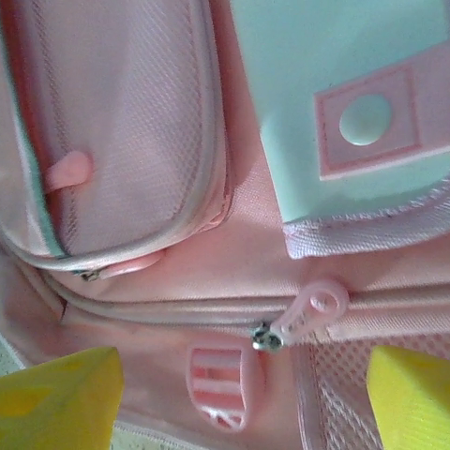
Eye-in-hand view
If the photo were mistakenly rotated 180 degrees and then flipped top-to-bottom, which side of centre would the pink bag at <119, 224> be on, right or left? right
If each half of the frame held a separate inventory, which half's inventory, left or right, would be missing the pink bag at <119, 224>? right
